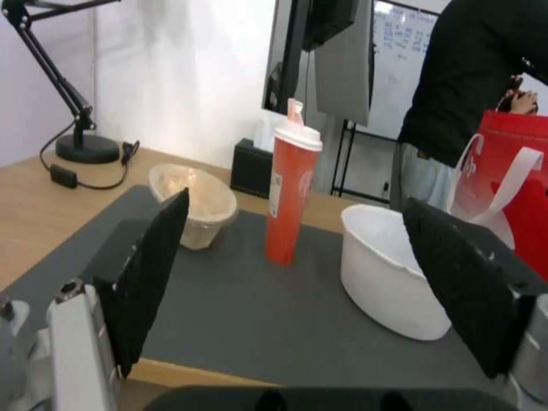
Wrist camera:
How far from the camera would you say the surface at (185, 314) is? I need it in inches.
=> Estimated at 14.1 in.
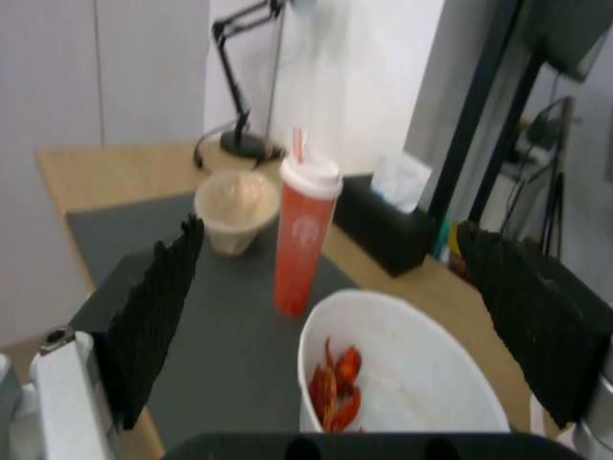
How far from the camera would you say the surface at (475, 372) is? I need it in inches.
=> Estimated at 14.6 in.
